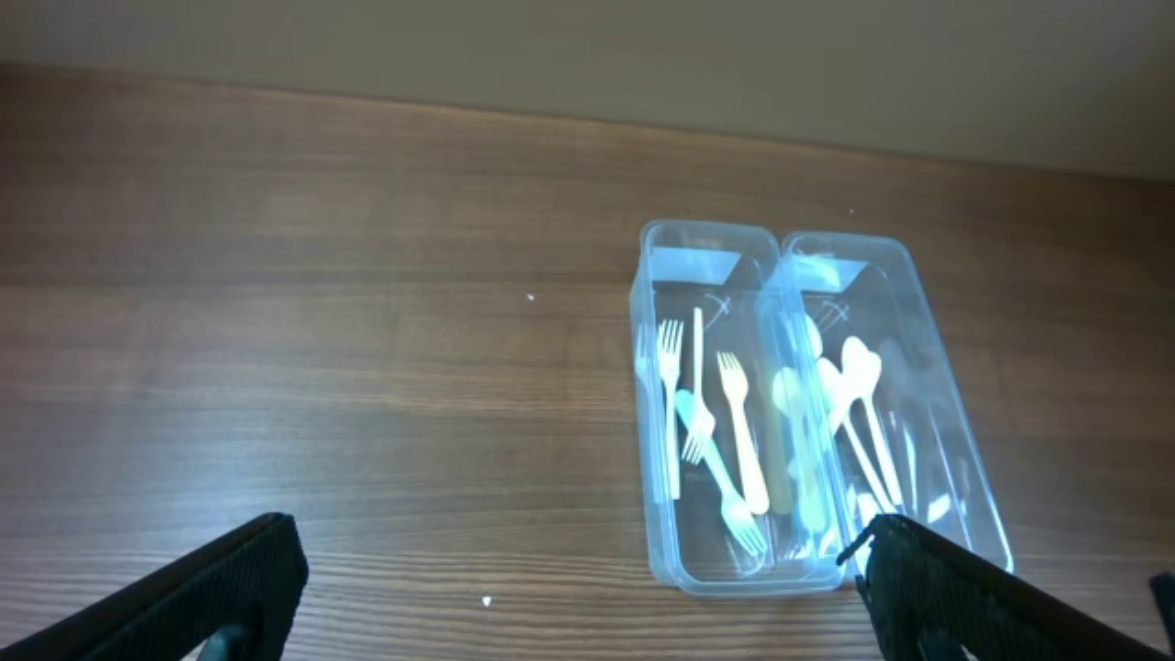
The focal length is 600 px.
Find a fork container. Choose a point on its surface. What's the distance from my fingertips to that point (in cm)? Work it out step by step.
Where the fingertips would meet: pixel (583, 543), depth: about 9.5 cm
Fork container: pixel (838, 278), depth: about 62.6 cm
Ahead = object depth - fingertip depth = 62.6 - 9.5 = 53.1 cm
Right of the fingertips: about 26.3 cm
Down from the fingertips: about -9.1 cm
Straight-line distance = sqrt(ahead^2 + right^2 + down^2) = sqrt(53.1^2 + 26.3^2 + (-9.1)^2) = 60.0 cm
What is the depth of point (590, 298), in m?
0.610
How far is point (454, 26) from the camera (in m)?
0.608
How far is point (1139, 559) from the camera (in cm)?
56.9
